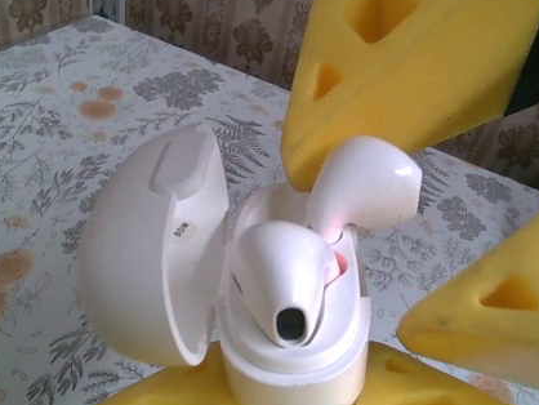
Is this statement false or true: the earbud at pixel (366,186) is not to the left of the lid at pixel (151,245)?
True
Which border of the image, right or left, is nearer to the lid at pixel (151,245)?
Left
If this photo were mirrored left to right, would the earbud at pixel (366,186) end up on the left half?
Yes
